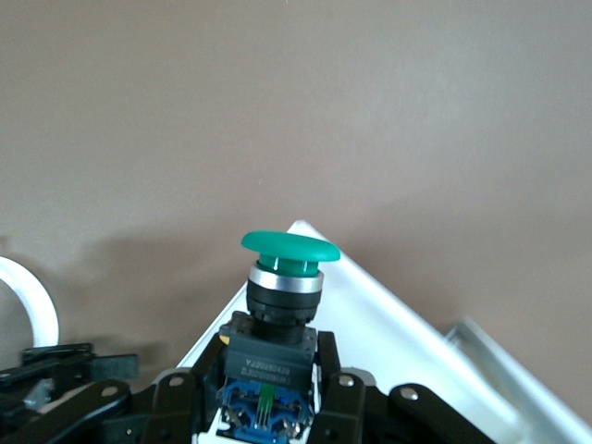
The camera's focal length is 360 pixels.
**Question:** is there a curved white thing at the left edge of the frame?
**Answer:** Yes, part of a curved white shape shows at the left edge.

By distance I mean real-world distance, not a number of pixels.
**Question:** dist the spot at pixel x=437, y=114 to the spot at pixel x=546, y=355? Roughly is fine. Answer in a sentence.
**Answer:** The actual distance between the spot at pixel x=437, y=114 and the spot at pixel x=546, y=355 is close to 25 cm.

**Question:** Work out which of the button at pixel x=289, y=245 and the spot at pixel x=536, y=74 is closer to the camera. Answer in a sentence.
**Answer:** Of the spot at pixel x=536, y=74 and the button at pixel x=289, y=245, the one nearer the lens is the button at pixel x=289, y=245.

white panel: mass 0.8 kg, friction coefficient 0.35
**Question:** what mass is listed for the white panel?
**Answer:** The white panel's mass is listed as 0.8 kg.

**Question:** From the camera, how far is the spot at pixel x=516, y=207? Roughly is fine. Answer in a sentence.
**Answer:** The depth of the spot at pixel x=516, y=207 is 32 cm.

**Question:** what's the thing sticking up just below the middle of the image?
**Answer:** a green mushroom-head push button

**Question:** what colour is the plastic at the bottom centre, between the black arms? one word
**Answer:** Blue

